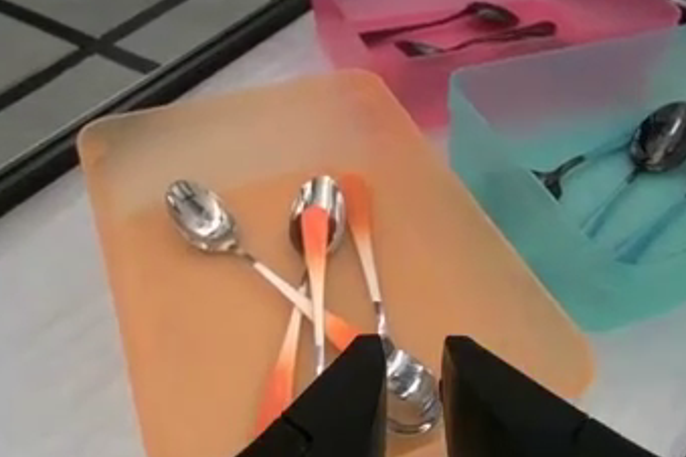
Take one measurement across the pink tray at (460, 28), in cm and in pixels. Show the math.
True span: about 27.2 cm
Opposite edges: (322, 43), (674, 7)
Span in the image = sqrt((674 - 322)^2 + (43 - 7)^2) = 354 px
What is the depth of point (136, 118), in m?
0.38
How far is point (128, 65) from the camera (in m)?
1.99
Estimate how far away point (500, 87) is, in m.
0.44
